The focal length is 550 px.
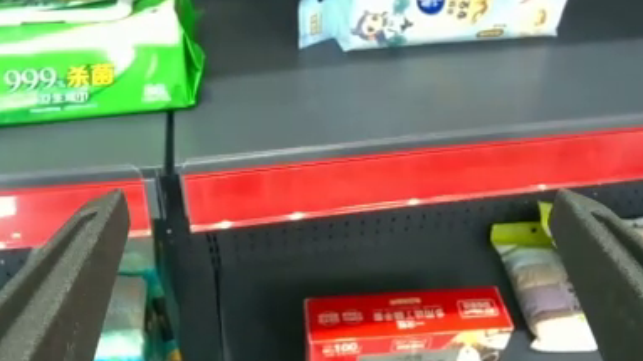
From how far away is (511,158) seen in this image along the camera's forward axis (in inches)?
15.97

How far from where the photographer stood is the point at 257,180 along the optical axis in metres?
0.374

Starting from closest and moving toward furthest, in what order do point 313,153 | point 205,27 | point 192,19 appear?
point 313,153
point 192,19
point 205,27

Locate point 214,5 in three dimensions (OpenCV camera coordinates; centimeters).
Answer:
(-11.7, -18.6, 60.7)

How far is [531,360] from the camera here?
28.71 inches

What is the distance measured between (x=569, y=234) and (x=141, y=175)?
0.981 ft

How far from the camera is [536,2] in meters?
0.514

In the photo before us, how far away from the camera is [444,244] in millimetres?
898

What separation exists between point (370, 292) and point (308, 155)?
488 mm

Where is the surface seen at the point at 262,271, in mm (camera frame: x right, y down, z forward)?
(-95, 143, 852)

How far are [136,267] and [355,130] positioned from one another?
0.324 meters

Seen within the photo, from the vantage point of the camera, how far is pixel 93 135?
0.399m

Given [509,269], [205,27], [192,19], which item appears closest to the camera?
[192,19]

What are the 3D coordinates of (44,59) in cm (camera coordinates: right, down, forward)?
(-19.5, -8.4, 38.7)

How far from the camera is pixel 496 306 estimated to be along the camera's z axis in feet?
2.146

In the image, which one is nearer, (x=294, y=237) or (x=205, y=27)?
(x=205, y=27)

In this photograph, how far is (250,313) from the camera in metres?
0.786

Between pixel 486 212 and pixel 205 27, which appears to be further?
pixel 486 212

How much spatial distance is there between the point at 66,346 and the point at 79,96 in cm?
35.5

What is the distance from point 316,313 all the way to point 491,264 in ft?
1.157

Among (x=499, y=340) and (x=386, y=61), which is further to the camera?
(x=499, y=340)

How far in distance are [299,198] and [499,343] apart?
1.269ft

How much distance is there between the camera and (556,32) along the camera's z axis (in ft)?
1.816
